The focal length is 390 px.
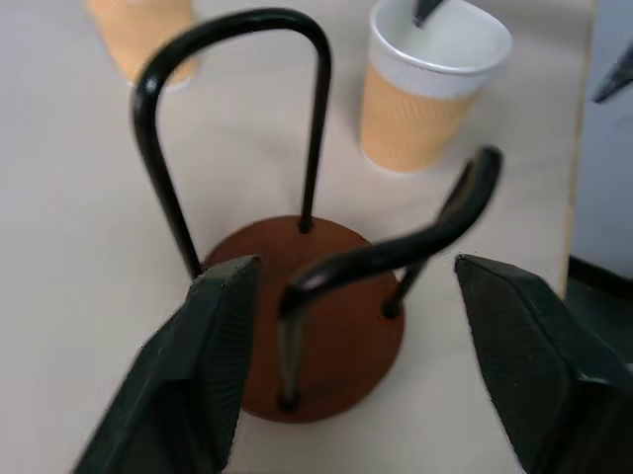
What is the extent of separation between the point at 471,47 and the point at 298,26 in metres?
0.155

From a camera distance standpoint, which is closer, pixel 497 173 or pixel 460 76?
pixel 497 173

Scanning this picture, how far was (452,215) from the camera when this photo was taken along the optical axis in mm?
74

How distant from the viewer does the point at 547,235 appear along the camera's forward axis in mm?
239

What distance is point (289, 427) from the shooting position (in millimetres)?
167

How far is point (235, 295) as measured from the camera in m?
0.079

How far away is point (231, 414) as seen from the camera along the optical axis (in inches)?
2.94

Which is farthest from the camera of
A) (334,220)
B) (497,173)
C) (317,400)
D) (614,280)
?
(614,280)

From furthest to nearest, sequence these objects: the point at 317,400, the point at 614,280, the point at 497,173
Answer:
1. the point at 614,280
2. the point at 317,400
3. the point at 497,173

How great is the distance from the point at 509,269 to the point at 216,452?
0.070 meters

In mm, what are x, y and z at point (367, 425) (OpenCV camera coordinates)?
(23, 83, 173)

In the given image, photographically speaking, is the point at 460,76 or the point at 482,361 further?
the point at 460,76

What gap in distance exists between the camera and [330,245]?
0.704 ft

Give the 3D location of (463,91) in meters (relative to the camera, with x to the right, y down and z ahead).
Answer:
(0.076, -0.077, 0.201)

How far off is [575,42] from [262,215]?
340 millimetres

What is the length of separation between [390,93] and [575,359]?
18.3 cm

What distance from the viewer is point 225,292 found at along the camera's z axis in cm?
7.5

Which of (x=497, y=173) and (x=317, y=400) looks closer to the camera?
(x=497, y=173)

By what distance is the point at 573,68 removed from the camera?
0.331 m

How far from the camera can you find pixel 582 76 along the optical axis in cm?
32.6

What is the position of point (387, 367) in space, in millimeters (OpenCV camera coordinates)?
(33, 61, 183)

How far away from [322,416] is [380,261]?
122 millimetres

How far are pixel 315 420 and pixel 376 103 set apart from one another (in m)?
0.171
